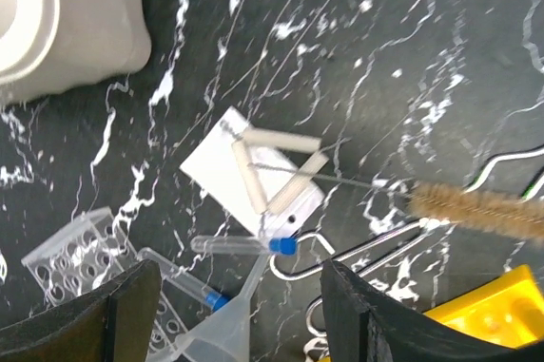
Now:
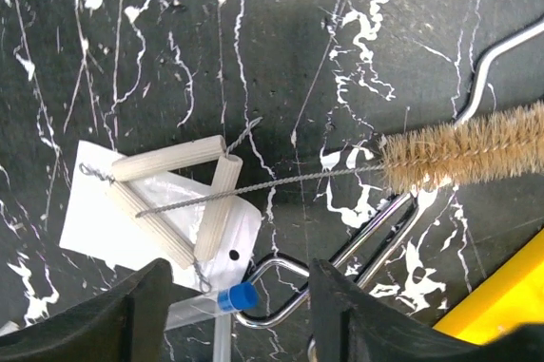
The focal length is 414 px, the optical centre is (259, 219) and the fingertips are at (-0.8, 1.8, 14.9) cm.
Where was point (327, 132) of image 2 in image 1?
[384, 165]
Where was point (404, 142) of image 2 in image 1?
[430, 185]
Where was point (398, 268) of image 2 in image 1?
[392, 272]
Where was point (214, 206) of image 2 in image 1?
[295, 181]
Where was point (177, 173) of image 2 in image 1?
[281, 151]
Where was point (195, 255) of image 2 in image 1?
[268, 207]
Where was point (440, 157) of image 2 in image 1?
[447, 203]
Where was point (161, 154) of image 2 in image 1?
[278, 135]
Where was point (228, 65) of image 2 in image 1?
[344, 101]
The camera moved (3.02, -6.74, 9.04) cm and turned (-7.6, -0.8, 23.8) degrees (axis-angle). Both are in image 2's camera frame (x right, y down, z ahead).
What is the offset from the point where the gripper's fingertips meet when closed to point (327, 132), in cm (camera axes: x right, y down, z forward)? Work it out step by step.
Same point in image 1: (384, 165)
Lens distortion: small
Corrected for the turn = (384, 165) rotated by (7.6, 0.8, -23.8) degrees = (349, 60)
Shift in y = 60 - 132 = -72 px
Pixels from centre = 60 - 219 = -159 px
Depth = (focal length · move down - pixels from centre · move ahead) / shift = (414 · (-6.74) - (-159) · 9.04) / (-72) = (-2790.36 - (-1437.36)) / (-72) = -1353 / (-72) = 18.8 cm
Right of the camera = (x - centre x) · depth / focal length = (327 - 259) · 18.8 / 414 = 3.1 cm
Down from the camera = (y - centre y) · depth / focal length = (132 - 219) · 18.8 / 414 = -4.0 cm
From the fingertips = (right, down, depth) - fingertips = (3.1, -4.0, 18.8) - (-0.8, 1.8, 14.9) = (3.9, -5.8, 3.9) cm
Between the fingers? no
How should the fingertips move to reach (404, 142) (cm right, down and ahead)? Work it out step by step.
Same point in image 1: (430, 185)
Lens distortion: small
Corrected for the turn = (430, 185) rotated by (7.6, 0.8, -23.8) degrees = (401, 59)
Shift in y = 59 - 142 = -83 px
Pixels from centre = 59 - 219 = -160 px
Depth = (focal length · move down - pixels from centre · move ahead) / shift = (414 · (-6.74) - (-160) · 9.04) / (-83) = (-2790.36 - (-1446.4)) / (-83) = -1343.96 / (-83) = 16.2 cm
Right of the camera = (x - centre x) · depth / focal length = (404 - 259) · 16.2 / 414 = 5.7 cm
Down from the camera = (y - centre y) · depth / focal length = (142 - 219) · 16.2 / 414 = -3.0 cm
From the fingertips = (right, down, depth) - fingertips = (5.7, -3.0, 16.2) - (-0.8, 1.8, 14.9) = (6.5, -4.8, 1.3) cm
Between the fingers? no
